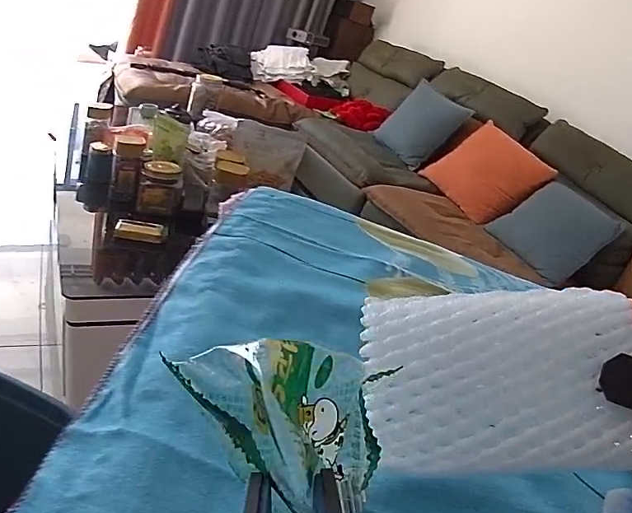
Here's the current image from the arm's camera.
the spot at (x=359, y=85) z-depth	9 ft.
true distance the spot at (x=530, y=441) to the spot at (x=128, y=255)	3 ft.
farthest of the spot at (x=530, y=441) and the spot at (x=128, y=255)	The spot at (x=128, y=255).
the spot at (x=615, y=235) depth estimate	5 ft.
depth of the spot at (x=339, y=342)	1 ft.
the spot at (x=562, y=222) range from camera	5 ft.
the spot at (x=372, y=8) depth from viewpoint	11 ft.
